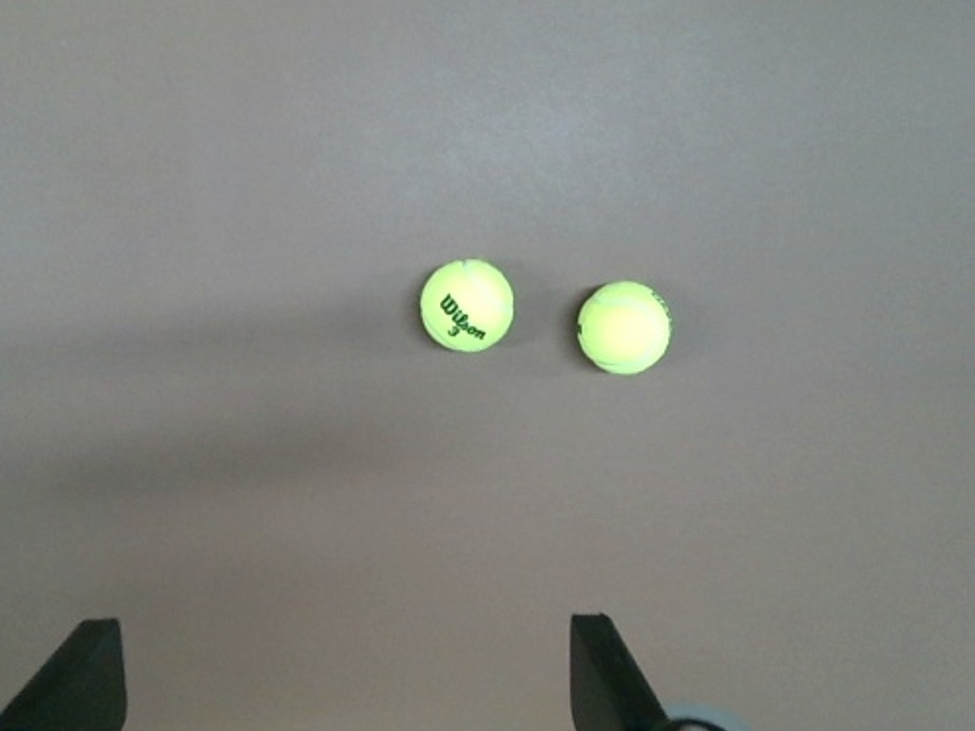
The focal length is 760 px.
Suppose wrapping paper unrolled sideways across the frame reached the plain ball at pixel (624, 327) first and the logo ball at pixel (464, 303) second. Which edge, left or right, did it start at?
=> right
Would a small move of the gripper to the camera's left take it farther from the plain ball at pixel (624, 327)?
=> yes
